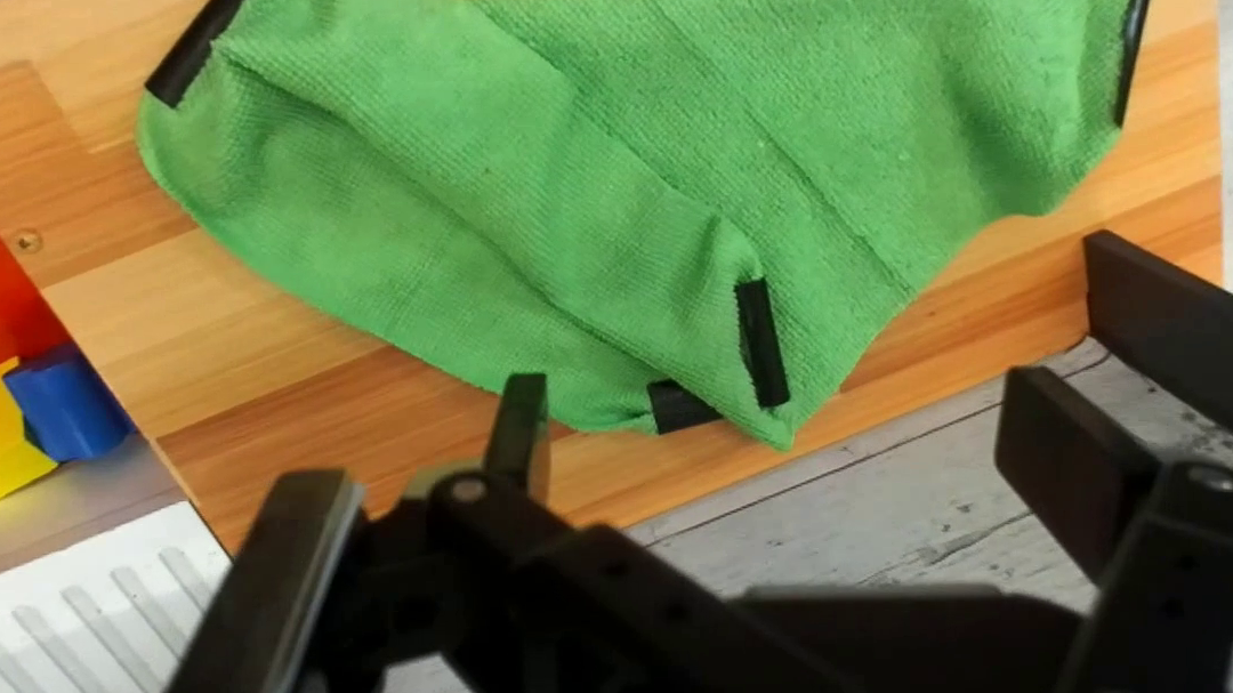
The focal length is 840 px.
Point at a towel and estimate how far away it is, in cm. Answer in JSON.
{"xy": [453, 171], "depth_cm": 24.4}
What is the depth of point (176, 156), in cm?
24.4
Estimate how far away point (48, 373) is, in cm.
31.8
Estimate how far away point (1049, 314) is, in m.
0.315
